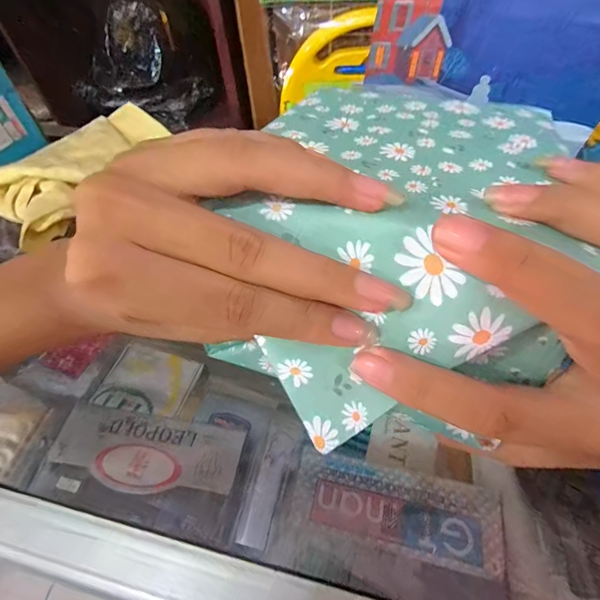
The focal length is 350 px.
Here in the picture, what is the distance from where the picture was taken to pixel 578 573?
264mm

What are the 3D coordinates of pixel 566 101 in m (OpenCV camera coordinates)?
(0.281, -0.210, 0.372)

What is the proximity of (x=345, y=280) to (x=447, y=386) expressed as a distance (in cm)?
4.6

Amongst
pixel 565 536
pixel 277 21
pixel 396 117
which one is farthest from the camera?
pixel 277 21

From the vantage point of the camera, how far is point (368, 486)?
296mm

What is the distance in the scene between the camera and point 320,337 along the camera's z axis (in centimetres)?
11.6

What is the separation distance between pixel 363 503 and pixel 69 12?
0.810 meters

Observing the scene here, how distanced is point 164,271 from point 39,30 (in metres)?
0.745

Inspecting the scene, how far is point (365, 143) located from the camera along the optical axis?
165 mm

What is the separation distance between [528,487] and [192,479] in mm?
289

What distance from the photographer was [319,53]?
1.660 feet

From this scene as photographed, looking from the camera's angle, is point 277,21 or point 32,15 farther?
point 32,15

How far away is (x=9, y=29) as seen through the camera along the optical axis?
55.8cm

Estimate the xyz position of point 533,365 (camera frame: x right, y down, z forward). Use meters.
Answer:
(0.081, 0.023, 0.122)

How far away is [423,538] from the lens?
0.269m

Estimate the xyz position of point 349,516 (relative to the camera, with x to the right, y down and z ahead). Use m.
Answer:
(0.040, 0.174, 0.282)

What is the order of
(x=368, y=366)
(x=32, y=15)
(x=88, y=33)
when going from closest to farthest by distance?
(x=368, y=366)
(x=32, y=15)
(x=88, y=33)

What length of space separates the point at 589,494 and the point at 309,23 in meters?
0.609

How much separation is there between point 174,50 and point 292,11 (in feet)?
1.048

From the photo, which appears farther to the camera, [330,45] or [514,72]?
[330,45]

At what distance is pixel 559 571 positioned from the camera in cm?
26.7

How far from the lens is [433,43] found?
36.6cm

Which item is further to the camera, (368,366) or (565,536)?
(565,536)
